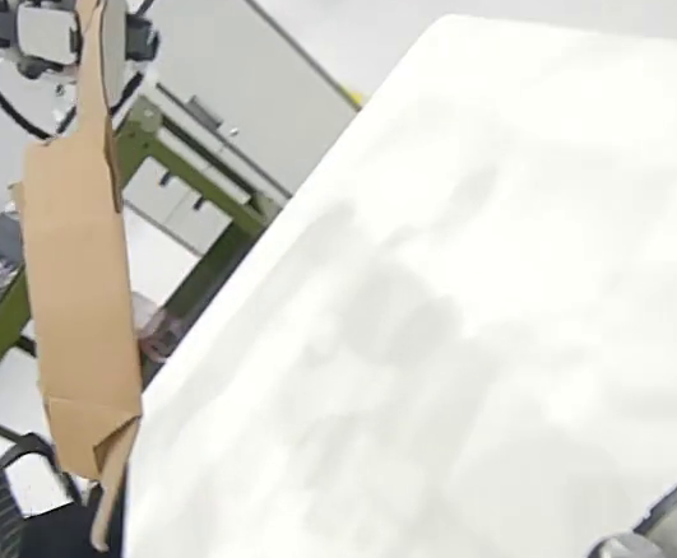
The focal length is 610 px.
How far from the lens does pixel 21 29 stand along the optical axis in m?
0.310

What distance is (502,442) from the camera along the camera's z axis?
29.9cm

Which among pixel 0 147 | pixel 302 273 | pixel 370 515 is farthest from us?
pixel 302 273

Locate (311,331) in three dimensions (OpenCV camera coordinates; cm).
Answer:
(-2.4, 4.3, 51.8)

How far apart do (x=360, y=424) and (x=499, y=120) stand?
0.253 metres

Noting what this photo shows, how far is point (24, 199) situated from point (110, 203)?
54 mm

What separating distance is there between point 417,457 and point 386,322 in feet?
0.408

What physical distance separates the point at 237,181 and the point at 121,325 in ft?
3.254

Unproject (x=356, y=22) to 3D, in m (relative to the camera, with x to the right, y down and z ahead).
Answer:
(0.084, -1.327, 3.334)

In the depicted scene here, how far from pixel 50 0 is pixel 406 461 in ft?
1.027

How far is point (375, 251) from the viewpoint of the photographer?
50.9 centimetres

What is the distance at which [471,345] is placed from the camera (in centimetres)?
36.0

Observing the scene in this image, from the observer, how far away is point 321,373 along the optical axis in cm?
47.0

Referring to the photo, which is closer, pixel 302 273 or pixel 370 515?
pixel 370 515

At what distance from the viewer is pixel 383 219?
52.8 centimetres

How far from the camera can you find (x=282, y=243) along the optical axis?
0.676 m

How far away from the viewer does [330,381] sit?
1.485 feet

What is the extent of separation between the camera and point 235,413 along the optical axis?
0.544 m

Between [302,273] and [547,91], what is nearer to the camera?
[547,91]

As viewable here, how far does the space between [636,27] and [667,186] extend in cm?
144.9

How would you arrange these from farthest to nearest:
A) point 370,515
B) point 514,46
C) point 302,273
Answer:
point 302,273 > point 514,46 > point 370,515

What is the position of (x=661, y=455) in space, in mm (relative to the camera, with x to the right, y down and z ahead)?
(129, 69, 235)

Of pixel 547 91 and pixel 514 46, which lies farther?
pixel 514 46
